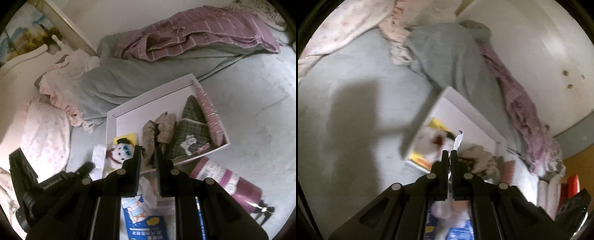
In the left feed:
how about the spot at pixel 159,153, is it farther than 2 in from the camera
Yes

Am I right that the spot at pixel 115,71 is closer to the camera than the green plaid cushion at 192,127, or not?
No

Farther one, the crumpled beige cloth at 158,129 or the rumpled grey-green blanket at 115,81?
The rumpled grey-green blanket

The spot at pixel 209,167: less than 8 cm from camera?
No

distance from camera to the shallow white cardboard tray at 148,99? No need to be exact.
Approximately 31 cm

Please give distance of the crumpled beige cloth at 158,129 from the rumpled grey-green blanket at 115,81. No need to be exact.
Approximately 23 cm

